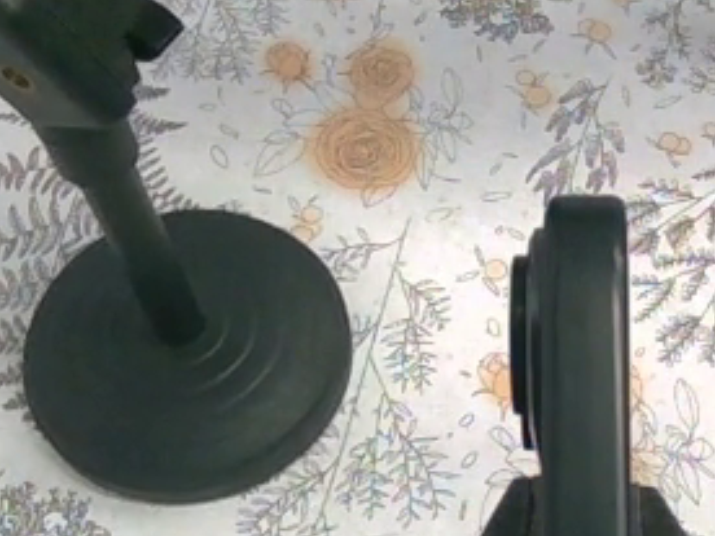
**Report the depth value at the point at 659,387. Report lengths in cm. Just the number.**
40.8

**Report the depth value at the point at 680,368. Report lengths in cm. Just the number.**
41.2

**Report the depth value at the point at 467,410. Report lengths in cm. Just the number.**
40.9

